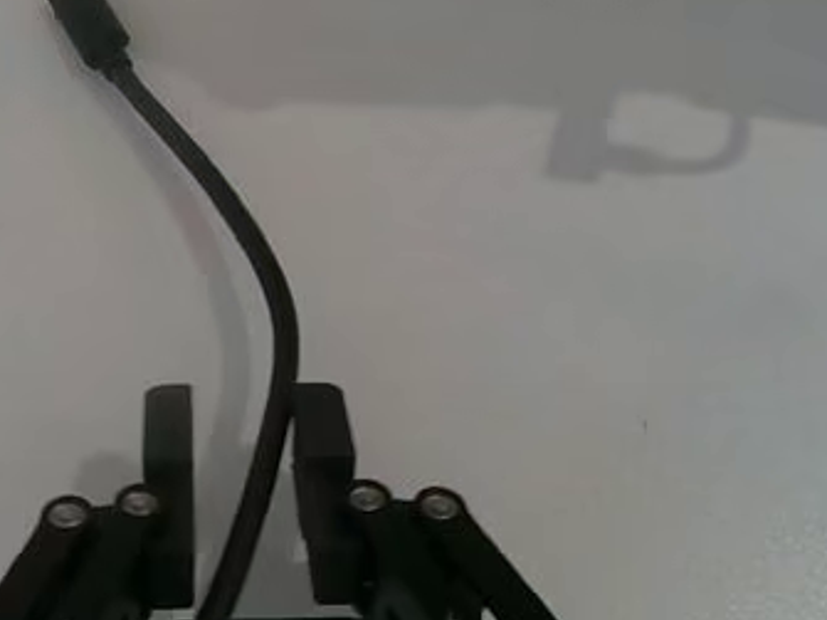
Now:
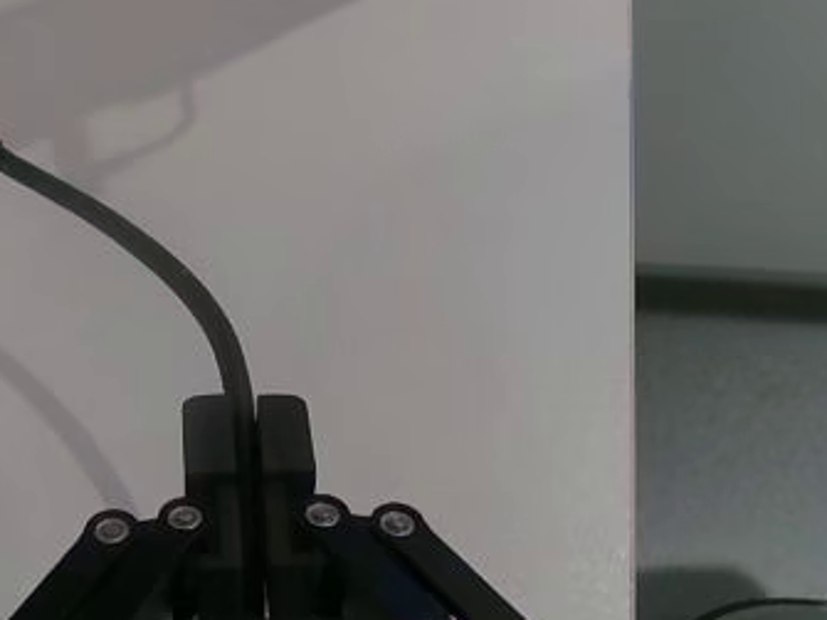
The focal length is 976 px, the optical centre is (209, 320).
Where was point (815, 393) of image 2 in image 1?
out of view
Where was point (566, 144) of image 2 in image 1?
out of view
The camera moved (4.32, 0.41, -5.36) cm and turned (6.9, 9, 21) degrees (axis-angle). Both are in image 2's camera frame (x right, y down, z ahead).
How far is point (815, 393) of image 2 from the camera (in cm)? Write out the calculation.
In image 1: out of view, so can't triangulate
Estimated depth ~ 110.4 cm
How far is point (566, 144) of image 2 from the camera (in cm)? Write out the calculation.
In image 1: out of view, so can't triangulate
Estimated depth ~ 29.4 cm
